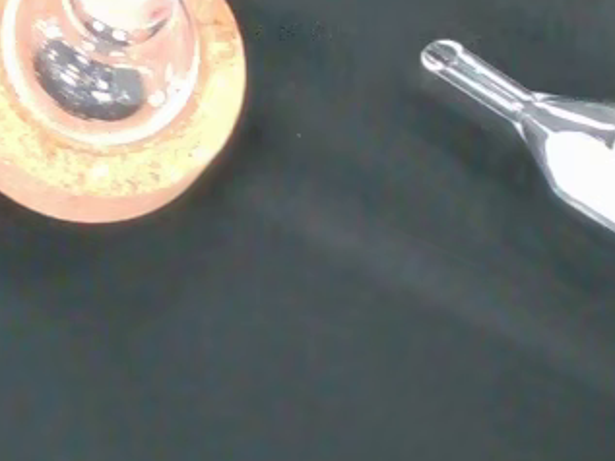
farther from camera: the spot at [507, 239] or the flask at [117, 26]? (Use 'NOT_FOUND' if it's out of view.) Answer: the spot at [507, 239]
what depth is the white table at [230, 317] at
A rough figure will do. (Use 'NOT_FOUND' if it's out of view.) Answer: NOT_FOUND
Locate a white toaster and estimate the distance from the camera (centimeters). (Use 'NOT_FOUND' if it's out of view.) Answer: NOT_FOUND
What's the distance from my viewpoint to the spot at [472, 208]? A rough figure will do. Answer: 38 centimetres
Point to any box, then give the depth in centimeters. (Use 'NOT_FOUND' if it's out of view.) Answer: NOT_FOUND
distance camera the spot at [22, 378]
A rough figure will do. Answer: 32 centimetres
